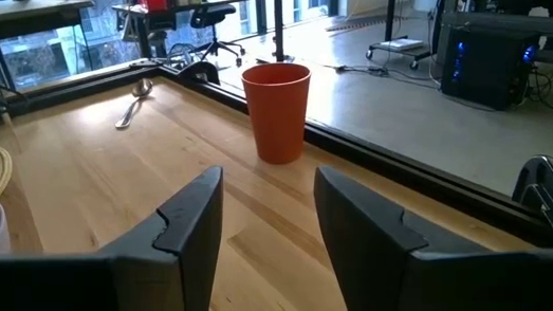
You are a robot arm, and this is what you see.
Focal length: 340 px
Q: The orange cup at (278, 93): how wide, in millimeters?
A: Approximately 63 mm.
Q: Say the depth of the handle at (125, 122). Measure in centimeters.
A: It's about 56.1 cm away.
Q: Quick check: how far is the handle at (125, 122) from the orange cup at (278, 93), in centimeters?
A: Roughly 30.6 cm in a straight line.
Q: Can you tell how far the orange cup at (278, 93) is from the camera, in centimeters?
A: Somewhere near 36.1 cm.
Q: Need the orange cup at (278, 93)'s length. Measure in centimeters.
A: It measures roughly 11.9 cm.
